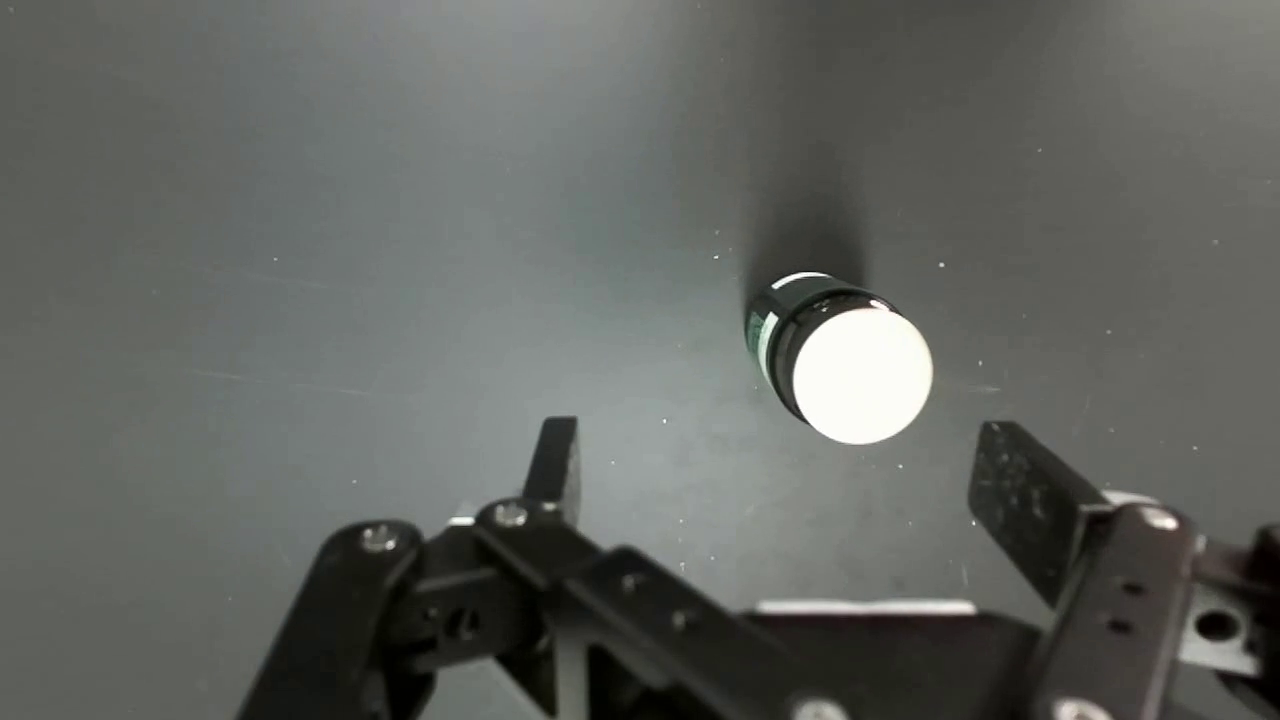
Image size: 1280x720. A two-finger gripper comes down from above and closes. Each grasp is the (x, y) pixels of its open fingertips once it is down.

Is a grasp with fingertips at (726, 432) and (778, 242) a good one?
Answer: No

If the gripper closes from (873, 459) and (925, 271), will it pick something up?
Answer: Yes

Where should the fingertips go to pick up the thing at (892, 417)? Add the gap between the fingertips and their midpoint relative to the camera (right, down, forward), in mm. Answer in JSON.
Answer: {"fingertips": [[774, 429], [901, 282]], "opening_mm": 83, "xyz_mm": [84, -2, 318]}

